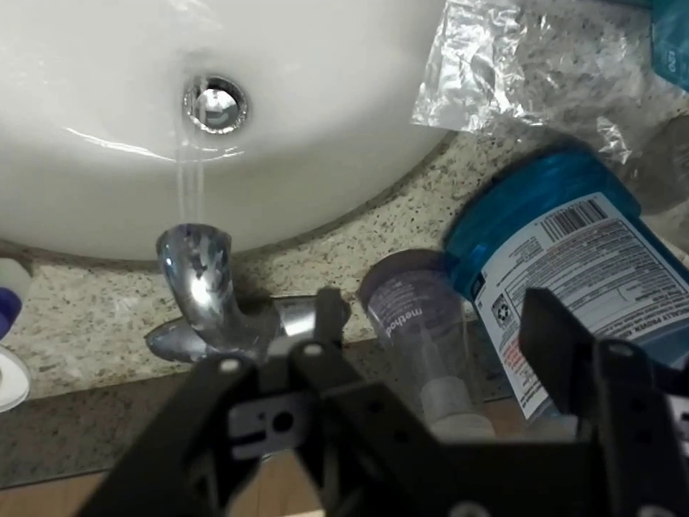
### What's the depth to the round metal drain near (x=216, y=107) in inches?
Estimated at 17 inches.

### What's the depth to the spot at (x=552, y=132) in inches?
It's about 13 inches away.

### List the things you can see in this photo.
I can see a sink with a drain, a running faucet, a speckled countertop, a blue bottle with a label, a clear bottle marked "method", some clear plastic wrapping and parts of a black gripper.

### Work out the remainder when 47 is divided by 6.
The remainder is 5, because 6 times 7 is 42 and 47 minus 42 is 5.

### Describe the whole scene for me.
The camera looks down on a white sink set in a speckled counter, with water running from a shiny metal faucet toward the drain. Bottles and clear plastic wrapping sit on the counter to the right. Black gripper parts cover much of the bottom of the view.

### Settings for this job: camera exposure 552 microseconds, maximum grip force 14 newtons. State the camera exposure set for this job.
The camera exposure is set to 552 microseconds.

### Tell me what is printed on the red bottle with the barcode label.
The bottle with the barcode label is blue, not red, and its label carries a barcode with small printed text.

